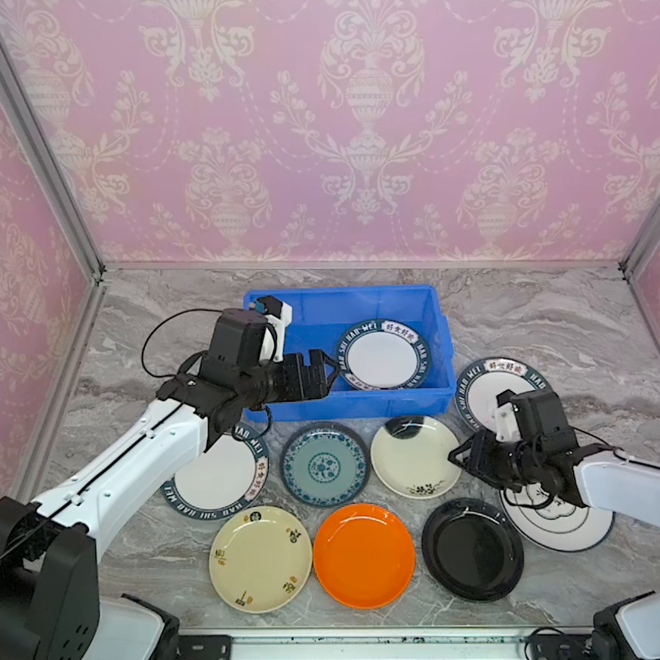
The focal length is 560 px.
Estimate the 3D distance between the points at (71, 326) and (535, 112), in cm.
101.0
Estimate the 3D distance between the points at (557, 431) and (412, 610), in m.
0.330
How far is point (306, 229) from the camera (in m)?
1.195
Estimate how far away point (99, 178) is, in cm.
110.3
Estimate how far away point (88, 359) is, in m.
1.097
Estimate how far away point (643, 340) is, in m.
1.113
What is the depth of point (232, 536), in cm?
84.9
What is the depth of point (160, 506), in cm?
89.6
